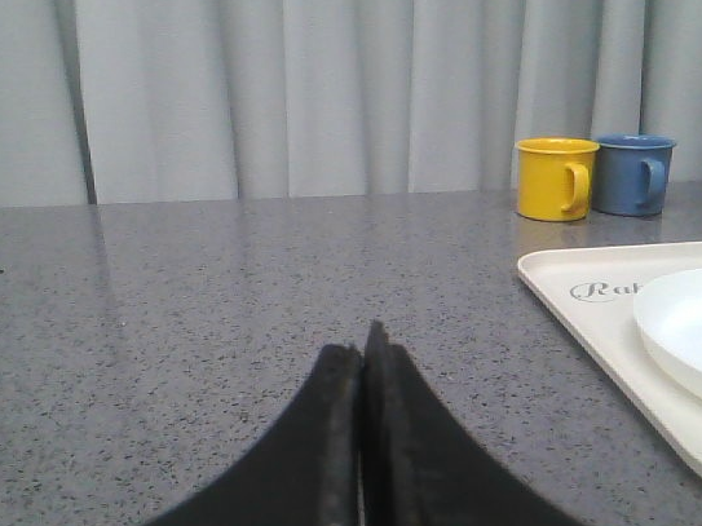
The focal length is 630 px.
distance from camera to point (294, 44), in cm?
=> 65.3 centimetres.
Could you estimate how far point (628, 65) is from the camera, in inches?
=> 27.0 inches.
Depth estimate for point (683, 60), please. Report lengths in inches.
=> 27.1 inches.
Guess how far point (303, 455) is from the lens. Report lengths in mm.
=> 79 millimetres.
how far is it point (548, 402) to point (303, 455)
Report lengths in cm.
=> 24.9 centimetres.
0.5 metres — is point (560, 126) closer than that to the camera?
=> No.
